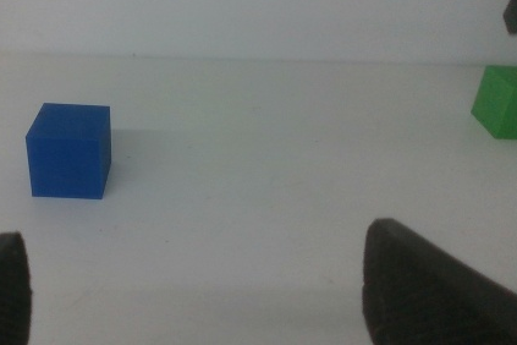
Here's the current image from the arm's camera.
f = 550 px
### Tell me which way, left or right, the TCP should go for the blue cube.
left

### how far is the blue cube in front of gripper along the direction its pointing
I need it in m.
about 0.253 metres

